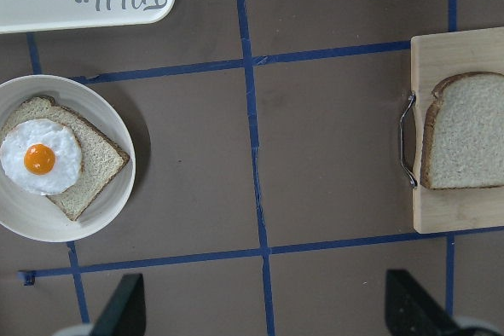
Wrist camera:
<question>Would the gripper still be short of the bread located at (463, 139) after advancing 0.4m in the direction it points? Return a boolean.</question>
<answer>false</answer>
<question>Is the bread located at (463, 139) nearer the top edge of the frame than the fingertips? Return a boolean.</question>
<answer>true</answer>
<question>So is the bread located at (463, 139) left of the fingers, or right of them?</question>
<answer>right</answer>
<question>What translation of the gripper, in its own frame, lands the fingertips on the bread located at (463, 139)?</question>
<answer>right: 0.253m, up: 0.029m, forward: 0.297m</answer>
